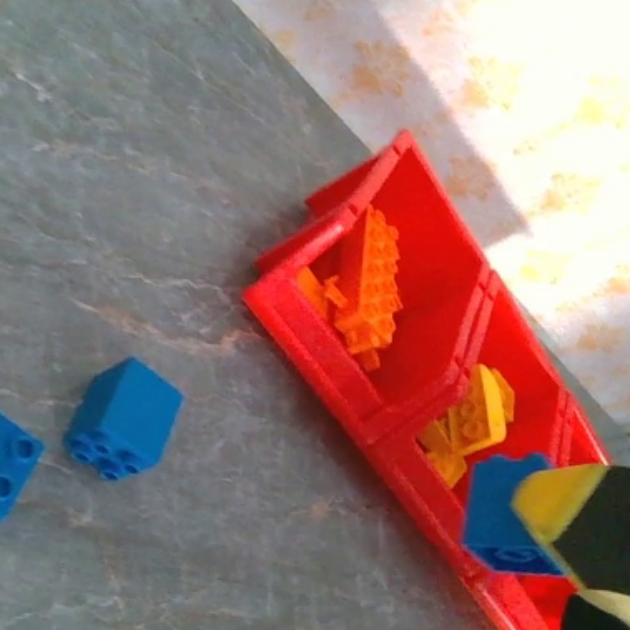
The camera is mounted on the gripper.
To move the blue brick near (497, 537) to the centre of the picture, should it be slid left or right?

Left

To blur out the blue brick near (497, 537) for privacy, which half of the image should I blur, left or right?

Right

